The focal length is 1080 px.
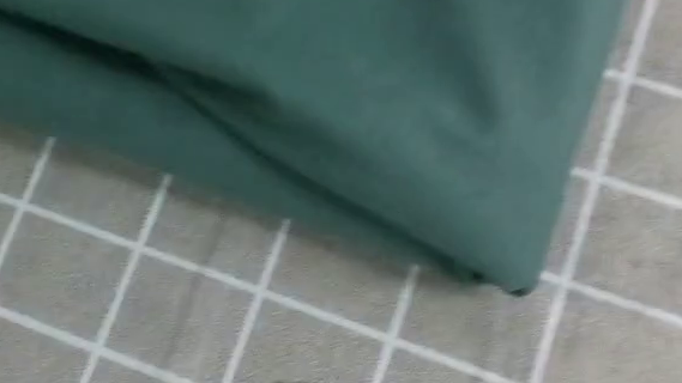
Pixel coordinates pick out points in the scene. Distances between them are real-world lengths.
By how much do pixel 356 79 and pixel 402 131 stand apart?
2.3cm

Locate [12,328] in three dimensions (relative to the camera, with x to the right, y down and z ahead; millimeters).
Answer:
(-121, 51, 390)

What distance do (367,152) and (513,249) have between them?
5.6cm

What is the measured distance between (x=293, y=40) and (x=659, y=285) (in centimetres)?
15.1

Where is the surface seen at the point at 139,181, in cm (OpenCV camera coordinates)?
(-7.6, -0.4, 40.5)

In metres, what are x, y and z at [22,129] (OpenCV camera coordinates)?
(-0.124, -0.024, 0.413)

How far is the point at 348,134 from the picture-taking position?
0.348 m

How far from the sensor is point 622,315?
384 millimetres

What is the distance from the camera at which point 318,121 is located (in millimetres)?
348

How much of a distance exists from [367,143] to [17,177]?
0.475 feet

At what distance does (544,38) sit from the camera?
0.366 m

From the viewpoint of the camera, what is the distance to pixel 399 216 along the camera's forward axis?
1.160 feet

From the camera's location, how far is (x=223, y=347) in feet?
1.265

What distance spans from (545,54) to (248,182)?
10.7 centimetres

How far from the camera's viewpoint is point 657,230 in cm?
39.2

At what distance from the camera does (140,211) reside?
402 millimetres

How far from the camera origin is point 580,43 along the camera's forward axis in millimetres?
368

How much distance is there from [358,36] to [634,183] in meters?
0.113
